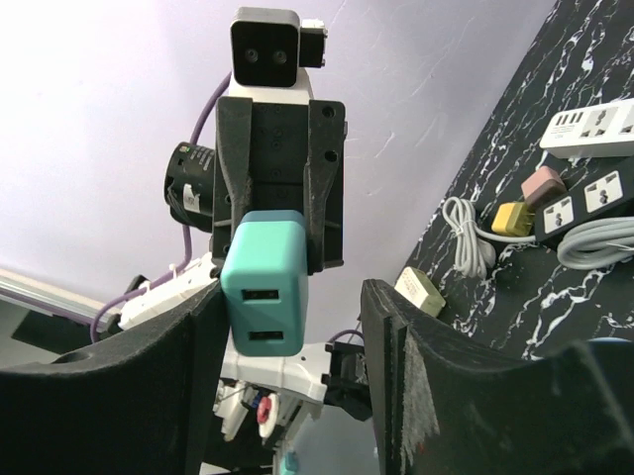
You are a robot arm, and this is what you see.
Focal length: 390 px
**In a horizontally flipped print of this photo, which half, left or right, should you tell a friend to check for the yellow plug?**
Left.

**If this photo were rotated 90 degrees clockwise, would the white power strip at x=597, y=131 end up nearer the bottom or top?**
Bottom.

**If the image is rotated 180 degrees, which side of the teal USB charger does the yellow plug end up on: right or left?**
Left.

**In a camera coordinate system whose z axis points into the scene, would the white power strip sit at a higher z than the teal USB charger?**
Yes.

**Tap the teal USB charger on its right side, camera view. Does the teal USB charger end up closer or farther, relative to the white power strip?**
Farther.

